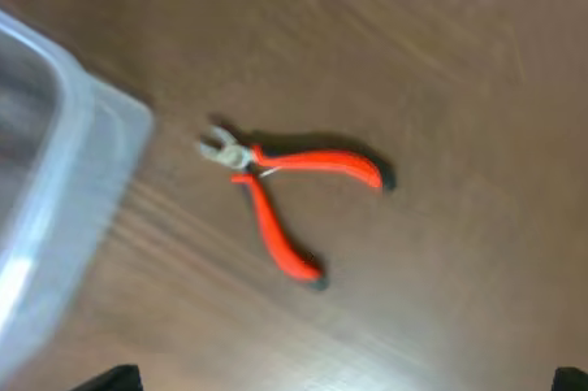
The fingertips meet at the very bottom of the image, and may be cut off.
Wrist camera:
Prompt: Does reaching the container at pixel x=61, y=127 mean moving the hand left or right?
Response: Left, no doubt.

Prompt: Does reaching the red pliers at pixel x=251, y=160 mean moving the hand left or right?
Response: Left, no doubt.

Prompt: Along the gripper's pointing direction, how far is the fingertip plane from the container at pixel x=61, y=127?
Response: 16 cm more.

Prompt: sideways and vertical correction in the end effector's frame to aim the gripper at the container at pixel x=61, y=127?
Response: It's 16 cm left and 3 cm up.

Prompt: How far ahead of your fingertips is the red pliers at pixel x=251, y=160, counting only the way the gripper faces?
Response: 16 cm from the fingertips.

